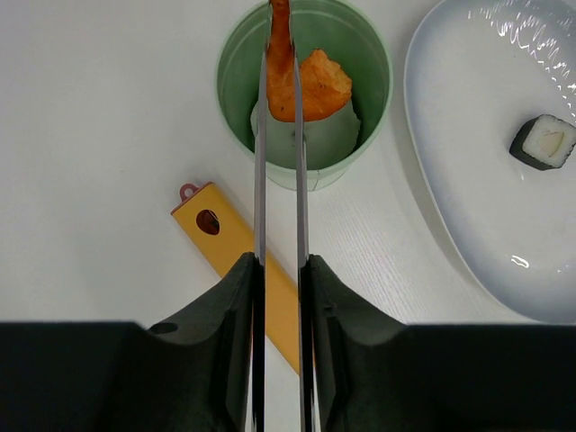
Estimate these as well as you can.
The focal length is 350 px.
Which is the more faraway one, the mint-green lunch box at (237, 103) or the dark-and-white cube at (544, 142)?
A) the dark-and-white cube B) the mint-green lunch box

A)

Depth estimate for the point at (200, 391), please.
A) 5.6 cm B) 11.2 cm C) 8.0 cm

A)

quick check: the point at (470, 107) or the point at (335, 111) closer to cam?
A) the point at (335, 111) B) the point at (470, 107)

A)

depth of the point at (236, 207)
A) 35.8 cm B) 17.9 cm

A)

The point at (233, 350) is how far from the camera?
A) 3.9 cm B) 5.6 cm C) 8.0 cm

C)

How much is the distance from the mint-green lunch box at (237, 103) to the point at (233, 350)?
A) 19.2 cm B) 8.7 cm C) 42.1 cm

A)

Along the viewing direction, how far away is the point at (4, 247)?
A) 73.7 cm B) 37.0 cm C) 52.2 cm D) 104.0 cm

B)

